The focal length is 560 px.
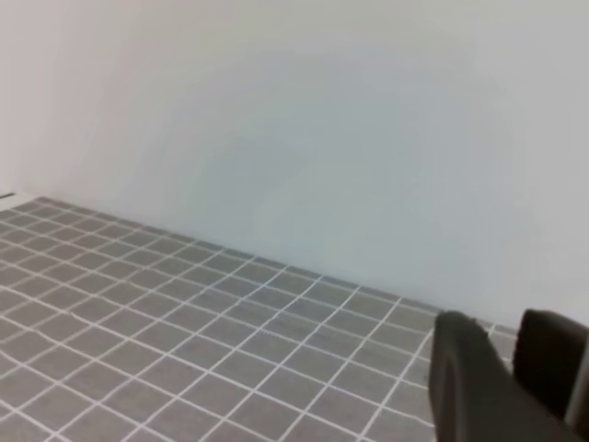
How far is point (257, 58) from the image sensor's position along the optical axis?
24.23 inches

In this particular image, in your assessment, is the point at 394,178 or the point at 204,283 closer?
the point at 394,178

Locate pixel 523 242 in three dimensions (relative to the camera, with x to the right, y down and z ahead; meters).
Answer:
(0.225, 0.005, 0.533)

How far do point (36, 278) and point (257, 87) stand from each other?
33.3 centimetres

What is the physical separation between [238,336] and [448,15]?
351 mm

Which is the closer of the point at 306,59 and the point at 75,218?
the point at 306,59

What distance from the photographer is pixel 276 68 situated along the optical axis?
1.993ft

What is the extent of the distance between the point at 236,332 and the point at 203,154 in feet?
0.849

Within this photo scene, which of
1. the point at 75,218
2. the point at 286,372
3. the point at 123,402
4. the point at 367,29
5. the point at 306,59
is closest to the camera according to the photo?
the point at 123,402

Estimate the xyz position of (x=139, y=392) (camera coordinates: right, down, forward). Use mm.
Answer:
(-119, 128, 462)

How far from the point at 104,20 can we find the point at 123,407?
49.8 cm

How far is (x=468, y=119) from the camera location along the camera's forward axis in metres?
0.520

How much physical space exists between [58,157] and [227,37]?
0.378 m

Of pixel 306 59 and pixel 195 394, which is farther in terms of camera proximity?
pixel 306 59

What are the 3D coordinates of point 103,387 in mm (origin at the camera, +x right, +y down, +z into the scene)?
(-150, 125, 467)

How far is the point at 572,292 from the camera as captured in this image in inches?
20.63

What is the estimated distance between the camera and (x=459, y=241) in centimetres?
56.5

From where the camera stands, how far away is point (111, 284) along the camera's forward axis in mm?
637

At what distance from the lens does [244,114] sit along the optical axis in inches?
25.60

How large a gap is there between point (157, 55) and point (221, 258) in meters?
0.260

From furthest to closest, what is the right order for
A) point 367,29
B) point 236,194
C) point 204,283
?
1. point 236,194
2. point 204,283
3. point 367,29

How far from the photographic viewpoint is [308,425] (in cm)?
42.9

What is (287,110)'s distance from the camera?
2.028ft
